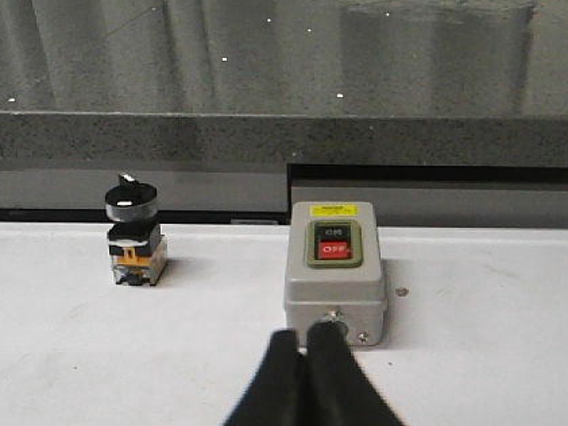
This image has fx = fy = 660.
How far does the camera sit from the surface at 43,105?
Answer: 52.4 centimetres from the camera.
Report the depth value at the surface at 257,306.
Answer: I'd estimate 44.4 centimetres.
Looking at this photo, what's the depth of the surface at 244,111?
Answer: Its depth is about 50.5 centimetres.
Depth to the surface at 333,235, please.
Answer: Close to 41.8 centimetres.
